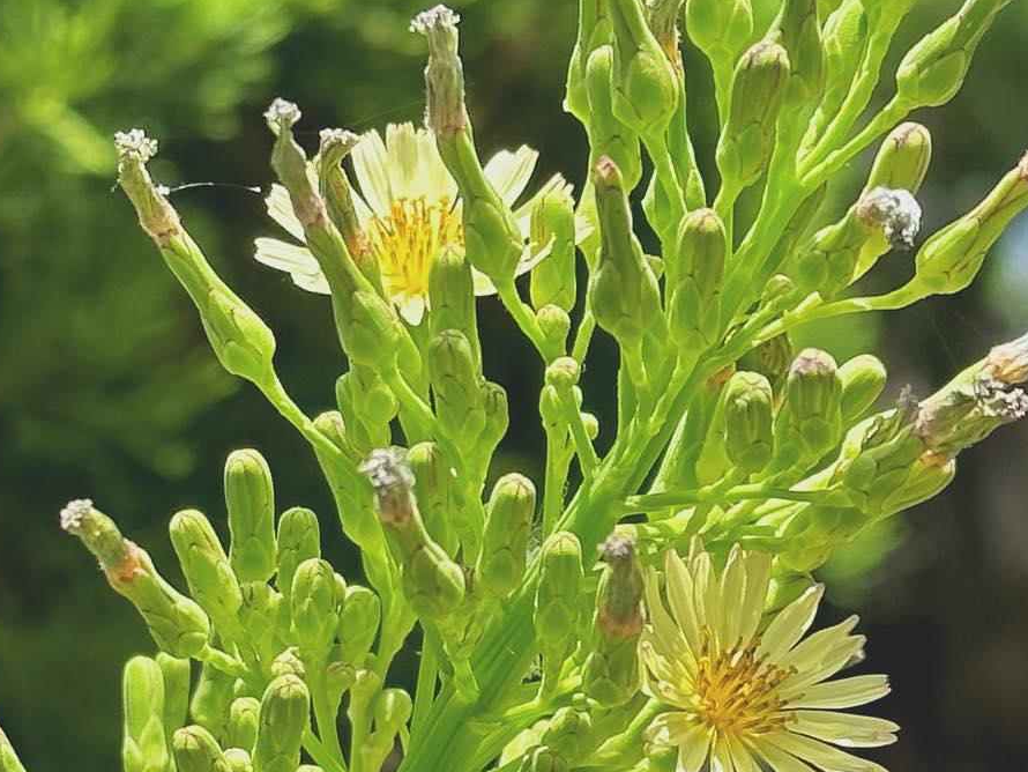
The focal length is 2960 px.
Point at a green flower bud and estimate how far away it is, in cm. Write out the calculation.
Position in the image: (194, 272)
Edge pixels: (114, 139), (269, 384)
Size in the image = √((269 − 114)² + (384 − 139)²) = 290 px
Real size ≈ 1.7 cm
Depth = focal length × real size / size in the image = 2960 × 1.7 / 290 = 17.4 cm
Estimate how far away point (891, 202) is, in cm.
15.6
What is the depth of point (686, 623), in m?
0.16
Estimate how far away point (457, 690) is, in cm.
16.0
